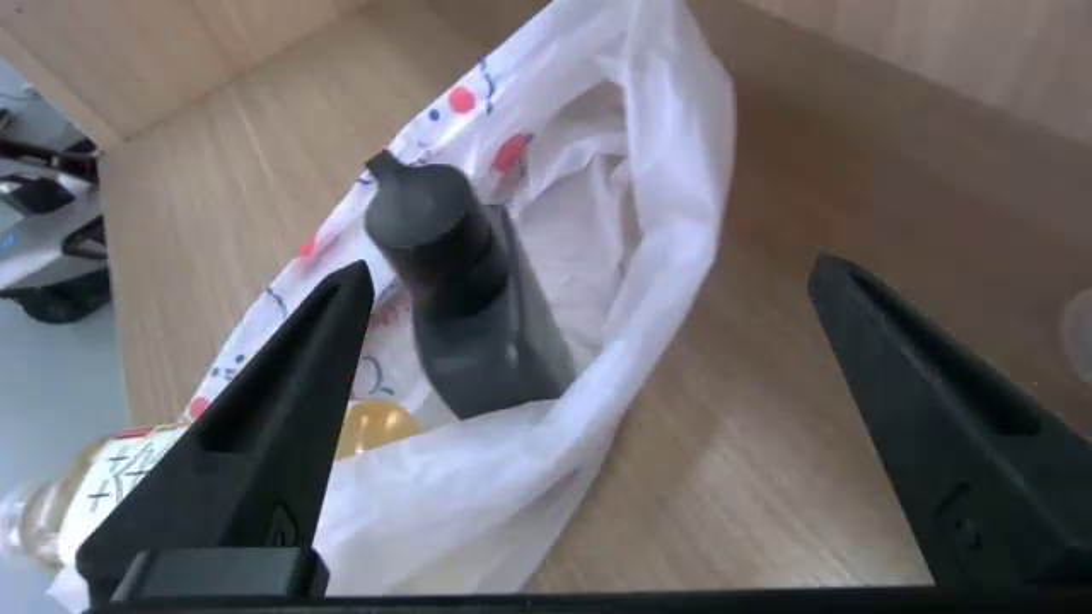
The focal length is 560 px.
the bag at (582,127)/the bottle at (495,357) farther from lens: the bag
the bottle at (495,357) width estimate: 1.6 inches
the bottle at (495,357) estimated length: 3.3 inches
